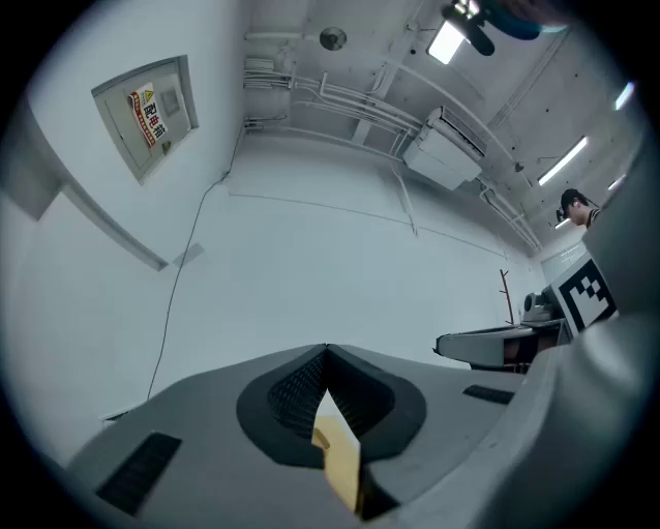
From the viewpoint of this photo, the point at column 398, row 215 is 1.315 meters away.
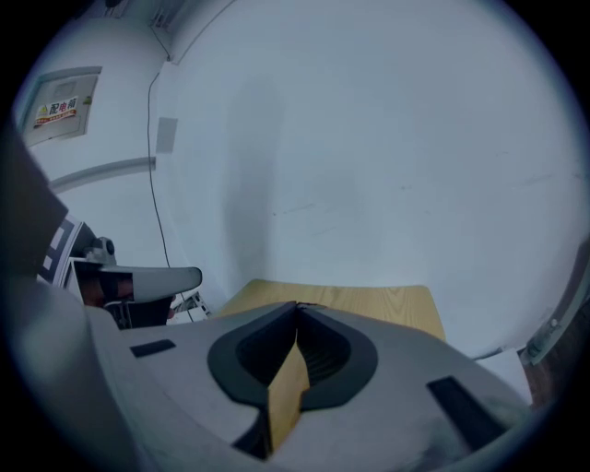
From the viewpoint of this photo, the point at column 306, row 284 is 0.428 meters away.
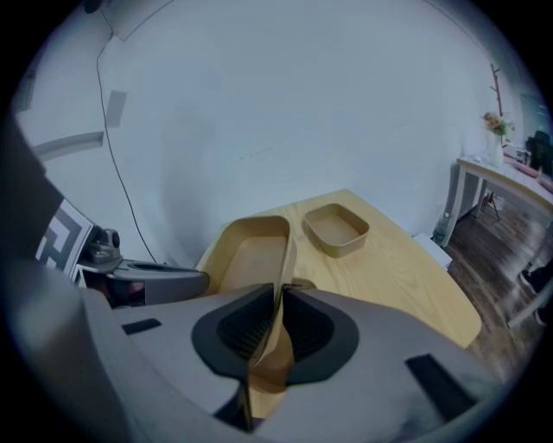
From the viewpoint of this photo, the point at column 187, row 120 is 0.377 meters away.
